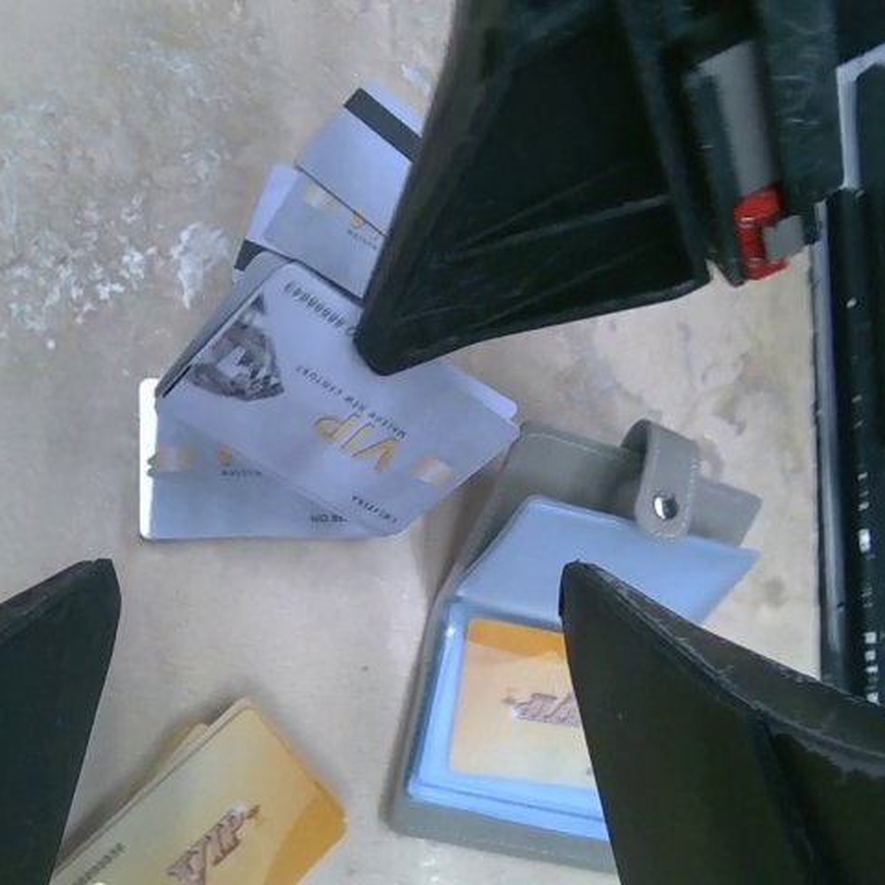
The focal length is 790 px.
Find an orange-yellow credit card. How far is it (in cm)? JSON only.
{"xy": [519, 742], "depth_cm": 28.8}
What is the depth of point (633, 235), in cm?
16.9
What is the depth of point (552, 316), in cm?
18.1
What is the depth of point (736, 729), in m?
0.078
